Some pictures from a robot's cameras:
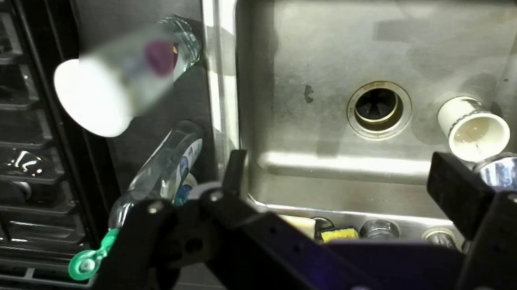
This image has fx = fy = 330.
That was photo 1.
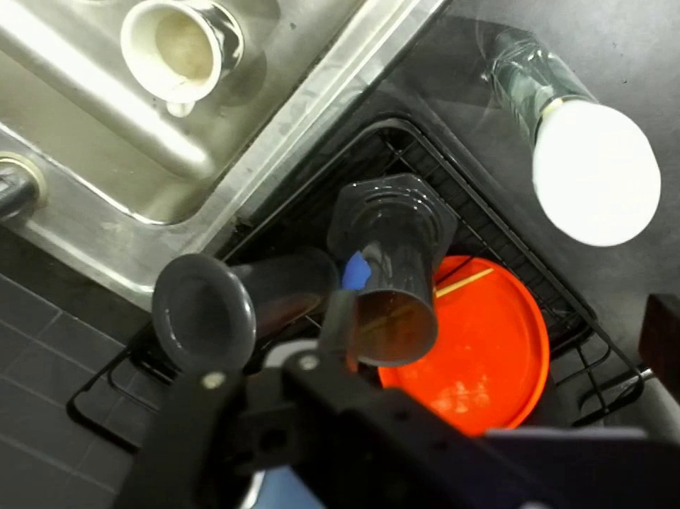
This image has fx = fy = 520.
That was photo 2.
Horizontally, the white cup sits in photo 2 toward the left.
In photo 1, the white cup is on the right.
